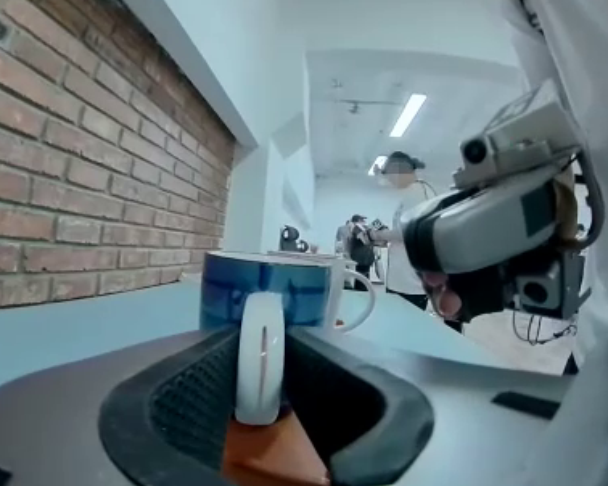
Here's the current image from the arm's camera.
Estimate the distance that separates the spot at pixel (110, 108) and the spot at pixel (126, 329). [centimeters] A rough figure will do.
46 cm.
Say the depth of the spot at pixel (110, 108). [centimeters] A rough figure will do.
37 cm.
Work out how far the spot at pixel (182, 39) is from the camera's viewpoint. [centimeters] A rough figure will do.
42 cm.
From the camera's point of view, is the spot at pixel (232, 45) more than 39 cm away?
Yep.
